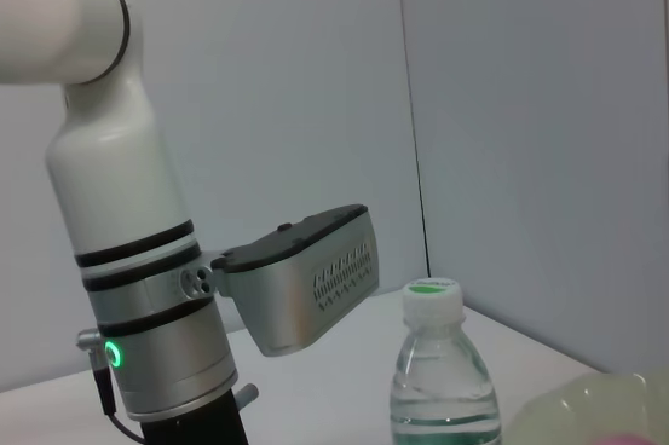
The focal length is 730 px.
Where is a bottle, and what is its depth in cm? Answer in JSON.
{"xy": [447, 432], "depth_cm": 39.0}
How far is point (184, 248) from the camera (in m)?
0.343
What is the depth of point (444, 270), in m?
0.918
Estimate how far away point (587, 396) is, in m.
0.528
